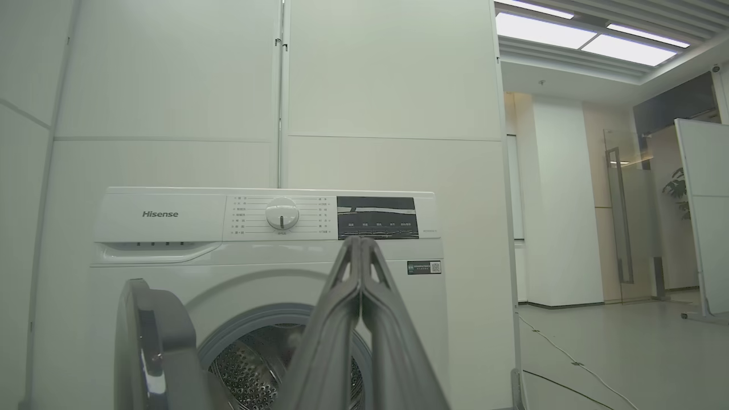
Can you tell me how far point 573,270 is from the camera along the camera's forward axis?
327.6 cm

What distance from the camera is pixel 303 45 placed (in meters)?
1.088

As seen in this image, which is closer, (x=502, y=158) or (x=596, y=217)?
(x=502, y=158)

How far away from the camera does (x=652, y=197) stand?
136.99 inches

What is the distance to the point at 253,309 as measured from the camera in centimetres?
44.2

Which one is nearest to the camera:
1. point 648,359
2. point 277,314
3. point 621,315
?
point 277,314

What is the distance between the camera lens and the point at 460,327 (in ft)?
3.653

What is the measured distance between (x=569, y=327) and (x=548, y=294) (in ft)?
2.746

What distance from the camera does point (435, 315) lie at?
492mm

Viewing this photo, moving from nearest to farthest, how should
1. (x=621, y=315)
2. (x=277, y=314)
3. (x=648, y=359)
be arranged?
(x=277, y=314), (x=648, y=359), (x=621, y=315)

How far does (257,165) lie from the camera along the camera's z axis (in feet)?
3.311

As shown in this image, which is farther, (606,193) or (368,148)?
(606,193)

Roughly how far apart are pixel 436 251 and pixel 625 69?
168.70 inches

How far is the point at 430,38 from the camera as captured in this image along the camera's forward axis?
1.178m

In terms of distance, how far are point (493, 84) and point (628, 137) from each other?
3726mm

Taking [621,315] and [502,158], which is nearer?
[502,158]

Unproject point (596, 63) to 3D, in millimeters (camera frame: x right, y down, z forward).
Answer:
(2603, -1774, 3029)

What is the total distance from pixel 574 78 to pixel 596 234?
6.138 feet

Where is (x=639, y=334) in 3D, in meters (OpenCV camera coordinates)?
(2.254, 0.955, 2.202)

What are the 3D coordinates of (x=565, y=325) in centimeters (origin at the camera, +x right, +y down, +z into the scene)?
(187.6, 100.3, 257.5)

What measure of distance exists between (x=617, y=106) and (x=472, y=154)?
3928 mm

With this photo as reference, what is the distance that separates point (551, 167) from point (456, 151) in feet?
9.499

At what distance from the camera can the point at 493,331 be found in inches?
44.64
